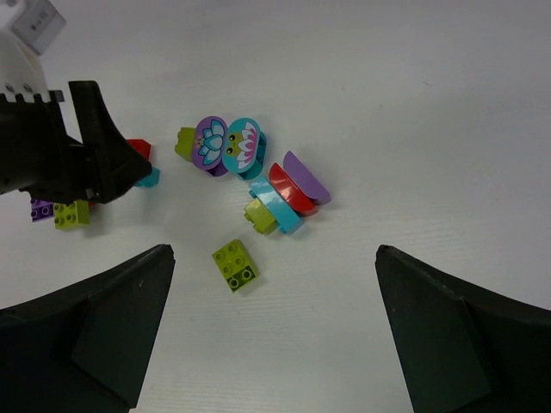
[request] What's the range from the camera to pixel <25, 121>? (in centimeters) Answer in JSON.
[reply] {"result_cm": 25.0}
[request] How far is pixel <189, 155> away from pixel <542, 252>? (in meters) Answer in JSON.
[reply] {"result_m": 0.363}
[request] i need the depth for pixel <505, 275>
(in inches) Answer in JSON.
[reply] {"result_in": 12.3}
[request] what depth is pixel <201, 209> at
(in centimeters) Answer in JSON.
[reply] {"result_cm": 39.5}
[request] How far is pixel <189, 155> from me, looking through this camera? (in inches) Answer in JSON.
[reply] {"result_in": 14.9}
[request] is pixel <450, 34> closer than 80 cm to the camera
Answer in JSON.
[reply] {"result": true}
